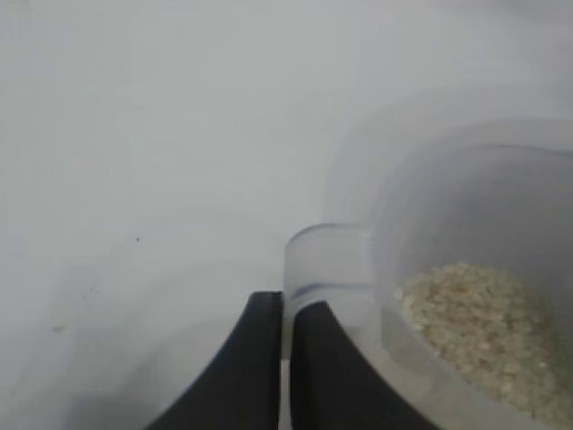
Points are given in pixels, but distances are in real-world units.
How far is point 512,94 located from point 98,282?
0.770ft

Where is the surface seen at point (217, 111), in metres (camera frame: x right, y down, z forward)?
(-0.033, -0.049, 0.275)

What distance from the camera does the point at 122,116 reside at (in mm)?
266

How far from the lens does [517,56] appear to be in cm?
34.0

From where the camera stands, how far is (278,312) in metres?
0.108

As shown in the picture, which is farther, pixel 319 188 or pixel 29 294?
pixel 319 188

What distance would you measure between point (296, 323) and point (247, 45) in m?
0.243

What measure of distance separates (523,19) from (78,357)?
336mm

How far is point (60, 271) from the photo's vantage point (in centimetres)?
20.5

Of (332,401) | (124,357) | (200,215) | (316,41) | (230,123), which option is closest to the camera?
(332,401)

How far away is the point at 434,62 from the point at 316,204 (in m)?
0.138

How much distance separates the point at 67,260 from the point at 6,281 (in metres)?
0.020

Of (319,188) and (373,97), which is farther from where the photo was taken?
(373,97)

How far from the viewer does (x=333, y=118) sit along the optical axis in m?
0.281

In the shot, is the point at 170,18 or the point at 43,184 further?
the point at 170,18

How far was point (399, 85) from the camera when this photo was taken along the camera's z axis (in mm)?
306

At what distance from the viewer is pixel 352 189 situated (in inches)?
9.76

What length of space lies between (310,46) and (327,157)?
94mm

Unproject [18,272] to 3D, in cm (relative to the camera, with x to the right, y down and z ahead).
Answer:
(-9.3, 2.0, 20.3)

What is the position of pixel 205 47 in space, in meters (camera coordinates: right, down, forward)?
(-0.044, -0.091, 0.313)

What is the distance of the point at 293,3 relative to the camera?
14.00 inches

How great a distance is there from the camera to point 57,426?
17.0 centimetres

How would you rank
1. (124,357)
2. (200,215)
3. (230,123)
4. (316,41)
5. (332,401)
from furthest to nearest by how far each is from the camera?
1. (316,41)
2. (230,123)
3. (200,215)
4. (124,357)
5. (332,401)
